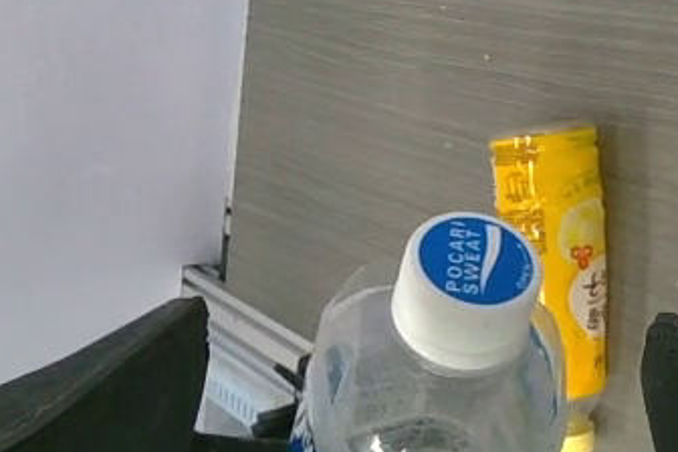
In the image, going from the blue-white label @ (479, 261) to the yellow bottle, is the direction up or down? -> up
The yellow bottle is fixed in place. Closer to the camera or farther from it: which way does the blue-white label have to go to reach it? -> farther
Which side of the blue-white label are the gripper jaws on in the image, right or left? -> left
To avoid the yellow bottle, does the gripper go right or left? -> left
